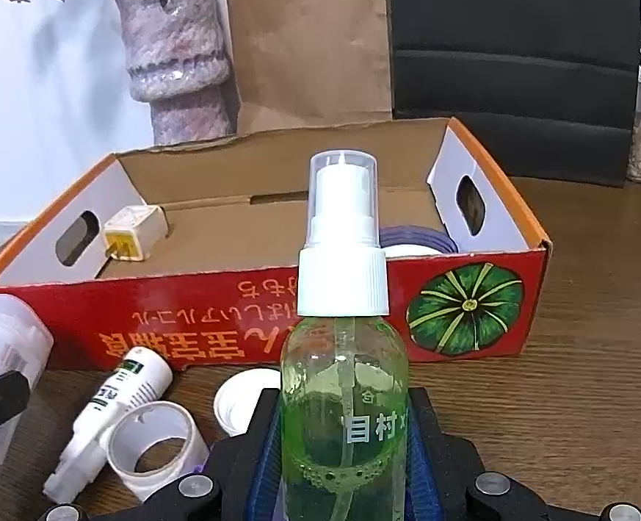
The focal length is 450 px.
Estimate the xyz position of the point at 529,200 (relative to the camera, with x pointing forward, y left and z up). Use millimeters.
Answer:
(383, -192, 57)

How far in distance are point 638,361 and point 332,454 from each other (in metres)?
0.213

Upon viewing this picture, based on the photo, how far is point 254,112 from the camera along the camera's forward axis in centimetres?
54.3

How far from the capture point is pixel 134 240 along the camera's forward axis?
342mm

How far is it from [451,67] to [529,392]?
323 millimetres

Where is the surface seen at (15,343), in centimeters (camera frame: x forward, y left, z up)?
(16.9, 13.9, -3.6)

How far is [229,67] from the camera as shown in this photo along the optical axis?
539mm

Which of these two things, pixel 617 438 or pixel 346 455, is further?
pixel 617 438

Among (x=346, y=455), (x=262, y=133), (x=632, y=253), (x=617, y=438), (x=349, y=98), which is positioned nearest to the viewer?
(x=346, y=455)

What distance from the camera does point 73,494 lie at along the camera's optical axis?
0.538 feet

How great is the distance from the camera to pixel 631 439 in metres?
0.167

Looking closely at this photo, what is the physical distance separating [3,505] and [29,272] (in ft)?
0.516

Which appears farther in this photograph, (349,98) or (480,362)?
(349,98)

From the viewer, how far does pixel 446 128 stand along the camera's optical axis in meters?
0.377

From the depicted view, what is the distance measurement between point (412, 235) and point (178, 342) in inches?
7.06

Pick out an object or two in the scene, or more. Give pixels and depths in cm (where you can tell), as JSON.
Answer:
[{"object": "green spray bottle", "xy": [344, 445], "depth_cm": 9.2}, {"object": "tape ring", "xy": [153, 445]}, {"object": "white tube", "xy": [109, 416], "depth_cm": 18.7}]

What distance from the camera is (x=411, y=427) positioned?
0.319ft

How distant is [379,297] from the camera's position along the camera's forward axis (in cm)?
10.8
